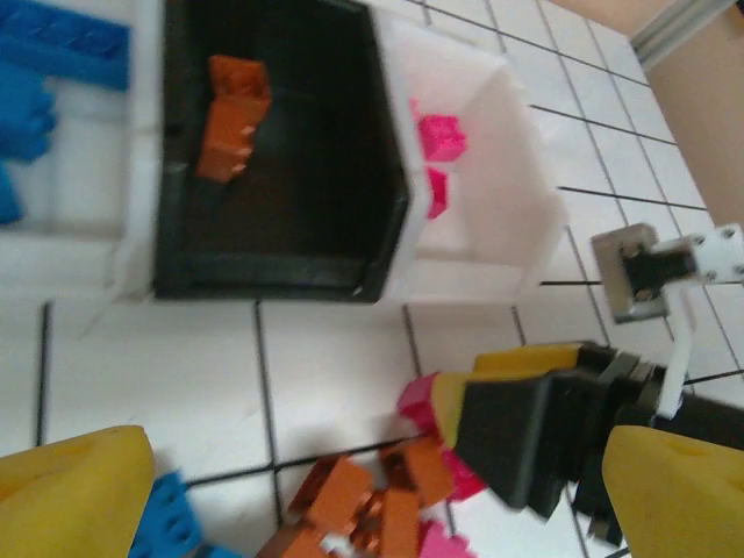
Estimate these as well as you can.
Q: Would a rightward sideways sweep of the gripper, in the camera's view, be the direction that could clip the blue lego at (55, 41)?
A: no
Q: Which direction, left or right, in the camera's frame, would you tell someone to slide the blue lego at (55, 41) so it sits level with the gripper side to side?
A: right
